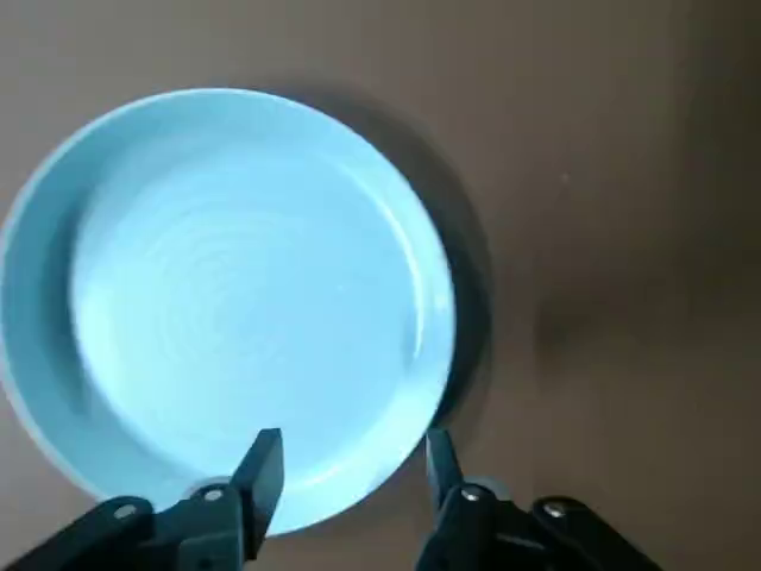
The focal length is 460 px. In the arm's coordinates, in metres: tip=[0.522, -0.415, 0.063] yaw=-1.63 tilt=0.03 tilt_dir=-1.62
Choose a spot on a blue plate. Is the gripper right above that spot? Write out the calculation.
Blue plate: pixel (226, 273)
Spot straight below the gripper: (359, 395)
Offset right in the picture ≈ -0.057 m
Offset up in the picture ≈ 0.056 m
Picture right, in the arm's axes = (cos(yaw), sin(yaw)) = (cos(-1.63), sin(-1.63)) = (-0.059, -0.998)
Picture up, in the arm's axes = (-sin(yaw), cos(yaw)) = (0.998, -0.059)
Move = offset right × picture right + offset up × picture up = -0.057 × (-0.059, -0.998) + 0.056 × (0.998, -0.059) = (0.059, 0.054) m
New position = tip + move = (0.522, -0.415) + (0.059, 0.054) = (0.581, -0.361) m
Length of the move = √(0.059² + 0.054²) = 0.080 m
Lined up (within 0.02 m)? 0.080 ≥ 0.02, so no
